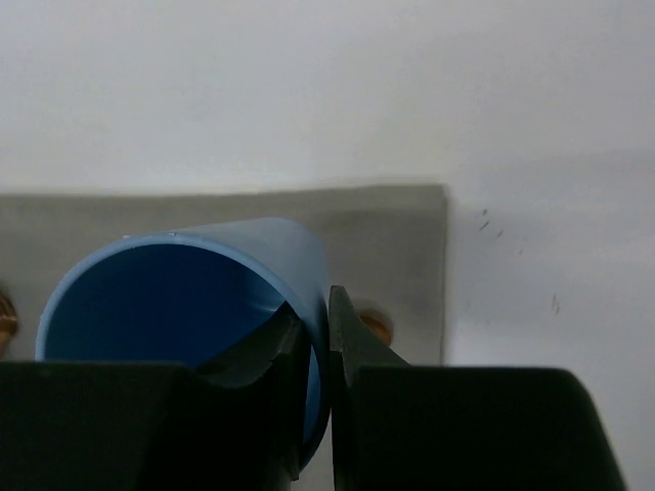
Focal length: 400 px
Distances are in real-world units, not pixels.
A straight line from pixel (x=568, y=81) to pixel (x=212, y=191) would be 0.32m long.
The photo places pixel (x=212, y=191) at a depth of 0.35m.
Pixel (x=171, y=321) lies at roughly 0.17m from the camera.
Pixel (x=111, y=240) and pixel (x=112, y=292) differ in depth, and the closer of them is pixel (x=112, y=292).
The distance between the camera and pixel (x=583, y=45) comes out to 0.33m.
From the viewpoint of this photo, pixel (x=475, y=62) is 0.33m away.
The camera sees pixel (x=568, y=81) at a depth of 0.33m.
